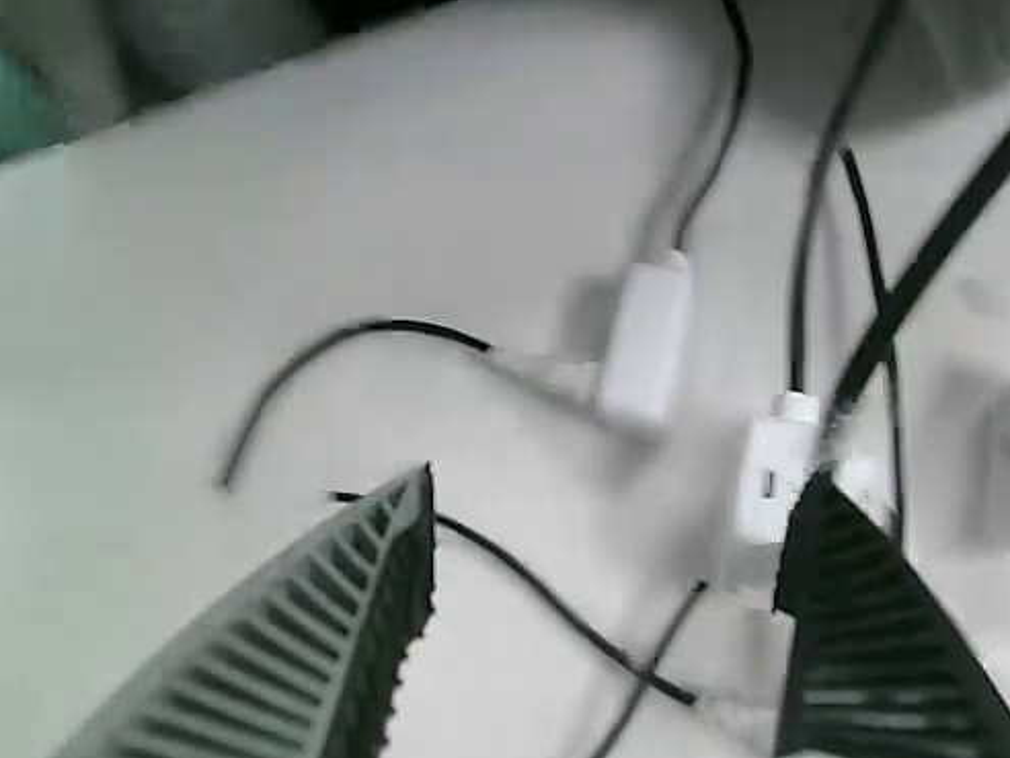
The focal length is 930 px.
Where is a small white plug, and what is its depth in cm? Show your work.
Location: (639, 389)
Edge pixels: (613, 329), (684, 349)
Size in pixels = √((684 − 613)² + (349 − 329)²) = 74 px
Actual size ≈ 2.2 cm
Depth = focal length × actual size / size in pixels = 930 × 2.2 / 74 = 27.6 cm
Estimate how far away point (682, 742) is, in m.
0.26
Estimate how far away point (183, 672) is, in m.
0.09
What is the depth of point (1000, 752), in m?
0.08
